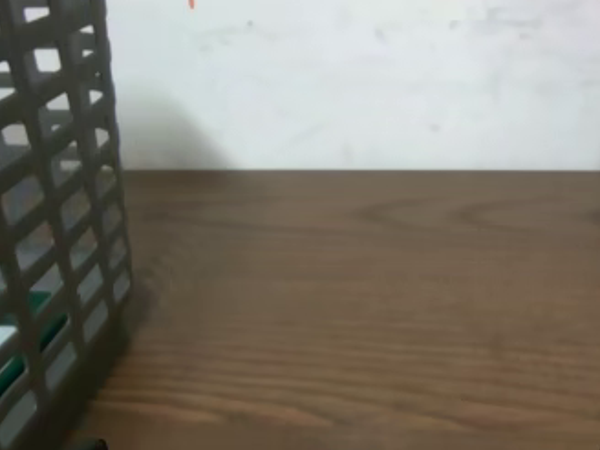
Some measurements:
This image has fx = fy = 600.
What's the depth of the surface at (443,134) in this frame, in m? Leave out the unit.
0.596

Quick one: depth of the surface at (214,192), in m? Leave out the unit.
0.597

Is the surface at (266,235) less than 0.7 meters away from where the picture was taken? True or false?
true

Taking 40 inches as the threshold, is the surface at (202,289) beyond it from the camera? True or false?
false

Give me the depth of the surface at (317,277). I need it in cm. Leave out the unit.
44.8

